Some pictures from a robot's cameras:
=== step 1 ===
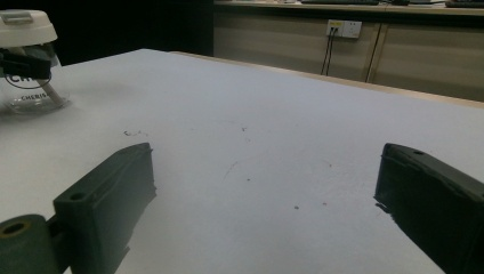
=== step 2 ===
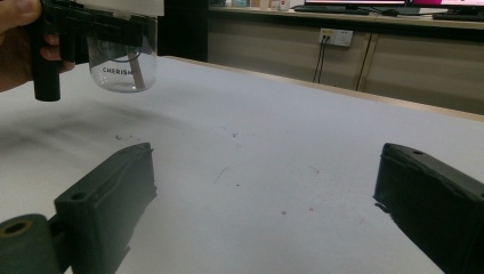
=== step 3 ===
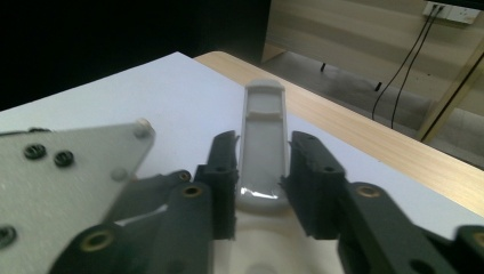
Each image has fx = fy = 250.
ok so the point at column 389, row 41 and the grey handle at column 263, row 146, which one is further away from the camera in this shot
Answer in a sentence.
Comparing the grey handle at column 263, row 146 and the point at column 389, row 41, the more distant object is the point at column 389, row 41.
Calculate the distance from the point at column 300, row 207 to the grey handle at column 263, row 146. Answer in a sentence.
The distance separating the point at column 300, row 207 and the grey handle at column 263, row 146 is roughly 2.9 inches.
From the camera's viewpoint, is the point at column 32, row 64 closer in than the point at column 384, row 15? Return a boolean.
True
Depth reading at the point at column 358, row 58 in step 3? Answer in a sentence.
Relative to the camera, the point at column 358, row 58 in step 3 sits at a depth of 49.6 inches.
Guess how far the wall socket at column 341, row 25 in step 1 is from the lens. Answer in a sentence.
The wall socket at column 341, row 25 in step 1 appears at a camera distance of 51.7 inches.
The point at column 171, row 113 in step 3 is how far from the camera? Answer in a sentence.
The point at column 171, row 113 in step 3 appears at a camera distance of 13.1 inches.
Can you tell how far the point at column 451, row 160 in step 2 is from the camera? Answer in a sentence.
The point at column 451, row 160 in step 2 appears at a camera distance of 10.1 inches.
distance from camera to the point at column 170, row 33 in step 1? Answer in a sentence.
Measured from the camera, the point at column 170, row 33 in step 1 is 45.0 inches away.
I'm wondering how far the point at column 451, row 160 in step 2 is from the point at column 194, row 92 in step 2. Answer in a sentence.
distance from the point at column 194, row 92 in step 2 to the point at column 451, row 160 in step 2 is roughly 13.7 inches
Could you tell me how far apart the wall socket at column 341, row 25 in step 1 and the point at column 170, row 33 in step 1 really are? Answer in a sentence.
Between the wall socket at column 341, row 25 in step 1 and the point at column 170, row 33 in step 1, the distance is 34.9 inches.
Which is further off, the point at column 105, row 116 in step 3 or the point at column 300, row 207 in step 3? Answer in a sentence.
Given the point at column 105, row 116 in step 3 and the point at column 300, row 207 in step 3, the farther one from the lens is the point at column 105, row 116 in step 3.
